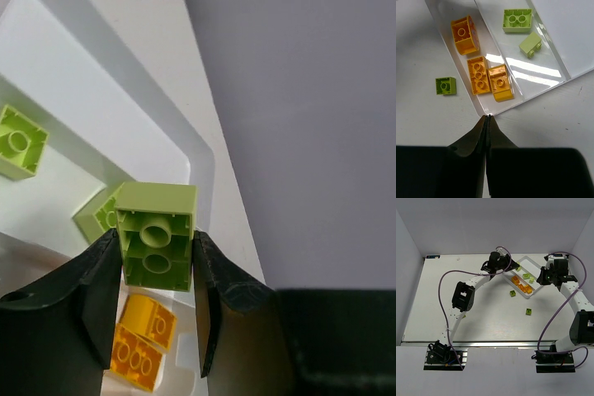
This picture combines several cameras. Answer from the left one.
Can you tell how far the yellow-orange lego seen at [138, 343] is from the camera? Answer: around 0.252 meters
Can you tell how far the white tray seen at [127, 87] is from the camera? Answer: around 0.309 meters
Can you tell how far the spot at [310, 237] is from the camera? Answer: around 0.610 meters
Can you tell how far the lime green lego seen at [155, 216] is from the camera? Answer: around 0.128 meters
